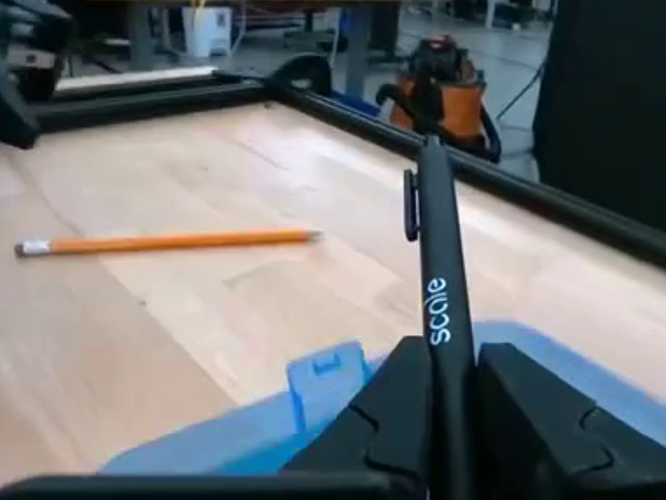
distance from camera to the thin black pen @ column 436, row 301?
11.2 centimeters
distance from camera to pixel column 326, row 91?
72.9 centimeters
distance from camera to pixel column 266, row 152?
54.2 centimeters
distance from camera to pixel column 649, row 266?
38.9 centimeters
